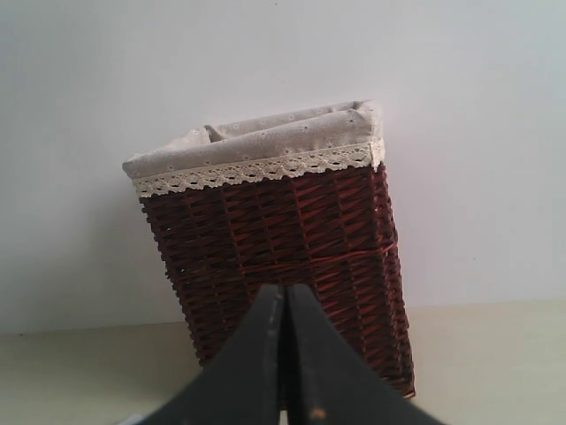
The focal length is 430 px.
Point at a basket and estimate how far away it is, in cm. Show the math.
Pixel: (278, 199)
Opposite edges: (170, 280), (396, 247)
Apparent size = sqrt((396 - 170)^2 + (280 - 247)^2) = 228 px
Real size: about 28.3 cm
Depth = focal length * real size / apparent size = 430 * 28.3 / 228 = 53.4 cm
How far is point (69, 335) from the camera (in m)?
0.912
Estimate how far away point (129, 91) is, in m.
0.748
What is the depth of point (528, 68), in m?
0.611
